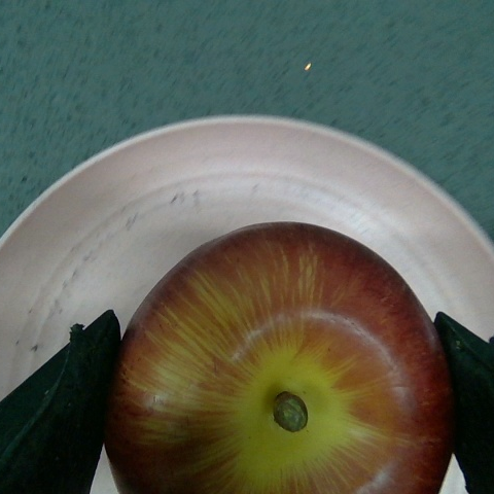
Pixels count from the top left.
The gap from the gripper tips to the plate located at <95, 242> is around 0.096 m.
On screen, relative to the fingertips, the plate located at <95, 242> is higher.
